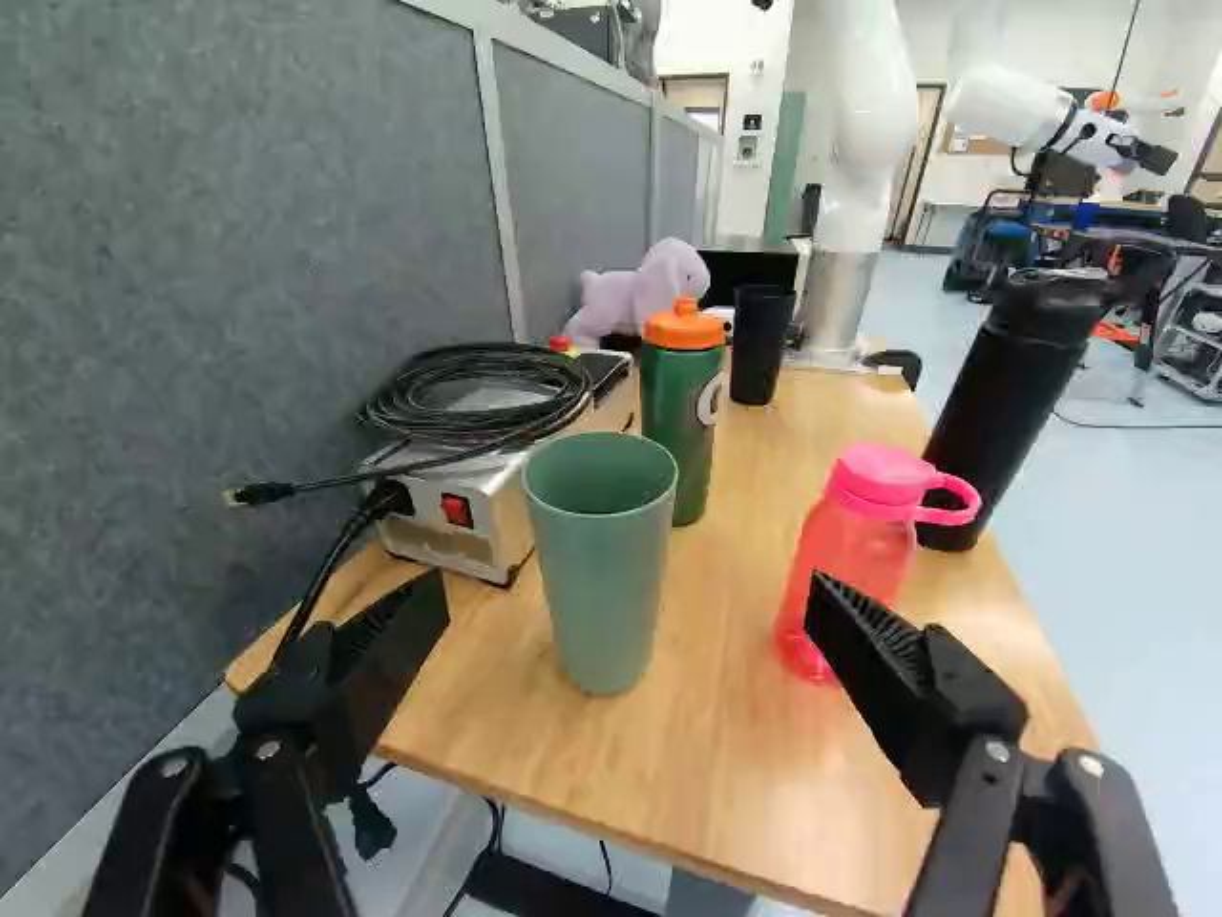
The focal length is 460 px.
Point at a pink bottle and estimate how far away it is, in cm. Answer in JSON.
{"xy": [848, 554], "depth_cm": 26.7}
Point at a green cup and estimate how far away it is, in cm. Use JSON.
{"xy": [602, 575], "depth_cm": 24.4}
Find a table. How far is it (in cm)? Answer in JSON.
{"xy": [764, 765], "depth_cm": 28.0}
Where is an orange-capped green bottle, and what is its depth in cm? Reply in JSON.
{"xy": [684, 421], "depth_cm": 40.1}
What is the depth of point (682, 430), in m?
0.406
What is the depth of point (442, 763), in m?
0.281
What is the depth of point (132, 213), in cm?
27.3
